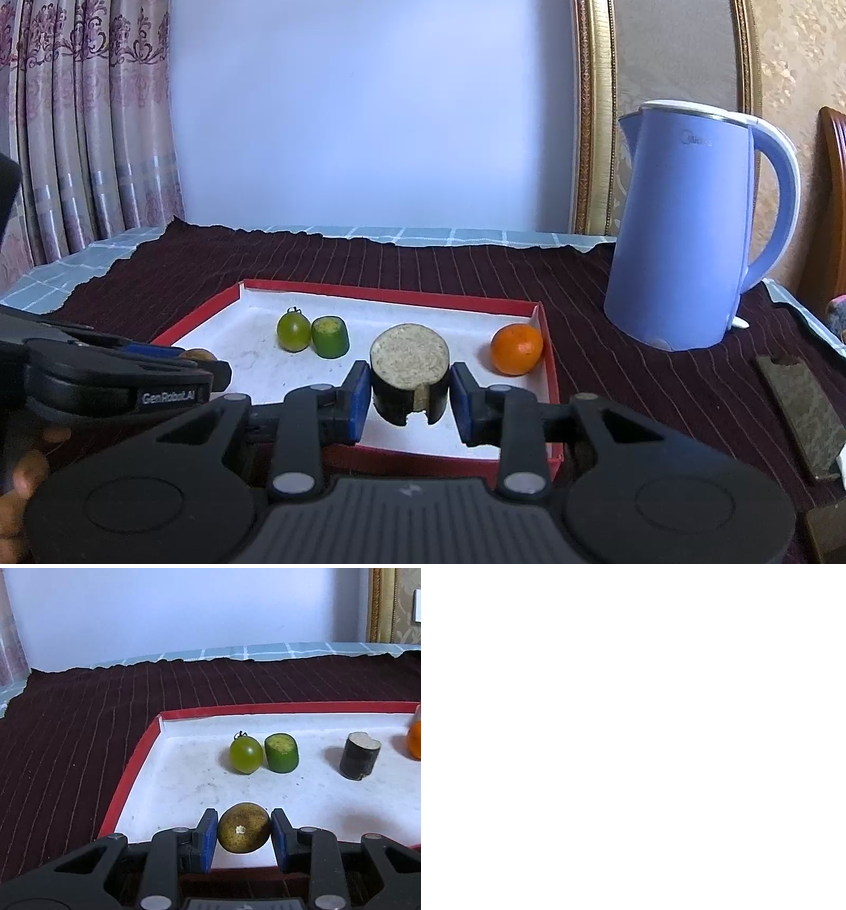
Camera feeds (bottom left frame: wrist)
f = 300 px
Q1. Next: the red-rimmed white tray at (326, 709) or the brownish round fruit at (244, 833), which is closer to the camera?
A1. the brownish round fruit

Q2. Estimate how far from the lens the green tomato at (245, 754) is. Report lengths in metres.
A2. 0.266 metres

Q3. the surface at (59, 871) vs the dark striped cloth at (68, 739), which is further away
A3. the dark striped cloth at (68, 739)

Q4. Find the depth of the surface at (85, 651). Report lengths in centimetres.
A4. 95.4 centimetres

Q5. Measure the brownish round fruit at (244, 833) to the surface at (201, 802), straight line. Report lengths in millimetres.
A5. 130 millimetres

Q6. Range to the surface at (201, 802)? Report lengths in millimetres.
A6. 257 millimetres

